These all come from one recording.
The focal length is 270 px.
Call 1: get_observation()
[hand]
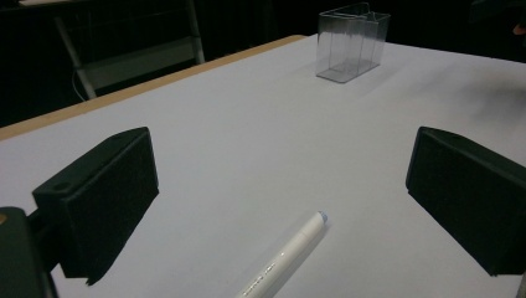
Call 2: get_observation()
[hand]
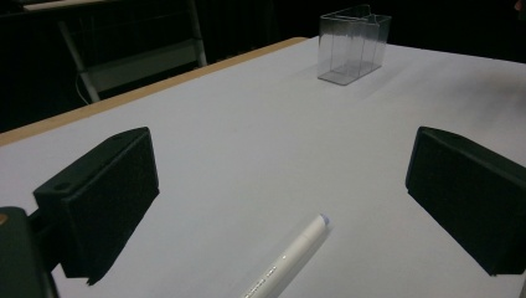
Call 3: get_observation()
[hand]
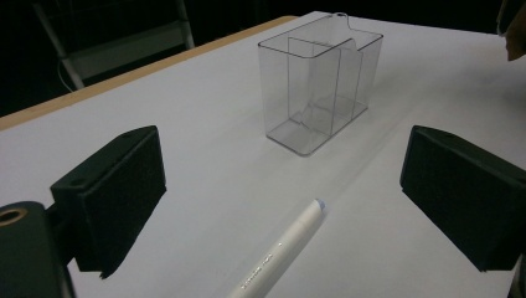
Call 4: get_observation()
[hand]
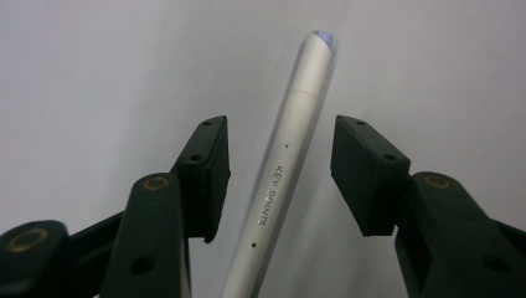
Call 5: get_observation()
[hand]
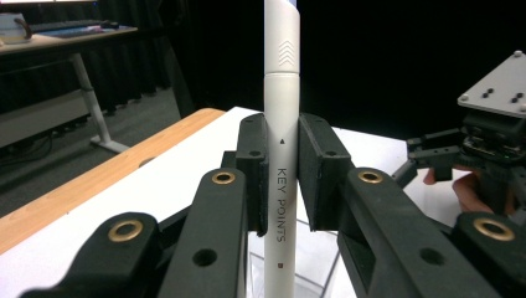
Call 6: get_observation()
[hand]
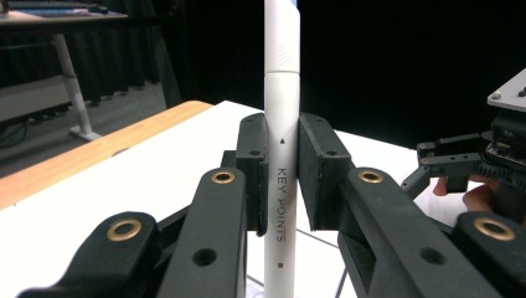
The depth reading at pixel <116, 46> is 87.1in.
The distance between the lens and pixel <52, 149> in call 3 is 12.6in.
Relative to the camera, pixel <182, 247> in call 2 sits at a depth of 8.7in.
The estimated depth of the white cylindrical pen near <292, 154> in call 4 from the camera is 4.9in.
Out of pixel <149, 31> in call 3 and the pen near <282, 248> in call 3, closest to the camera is the pen near <282, 248> in call 3.
